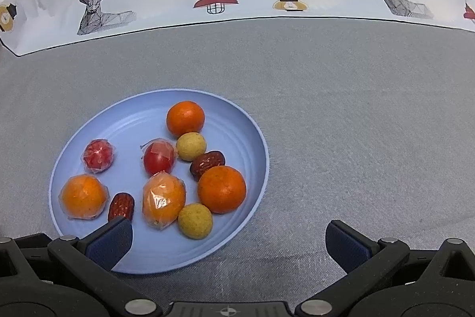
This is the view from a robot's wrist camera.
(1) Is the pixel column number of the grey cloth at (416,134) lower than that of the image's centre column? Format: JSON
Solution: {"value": "no"}
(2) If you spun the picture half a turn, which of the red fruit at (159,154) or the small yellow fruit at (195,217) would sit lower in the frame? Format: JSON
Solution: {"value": "the red fruit"}
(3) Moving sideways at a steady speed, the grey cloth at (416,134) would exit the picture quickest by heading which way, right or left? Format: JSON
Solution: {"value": "right"}
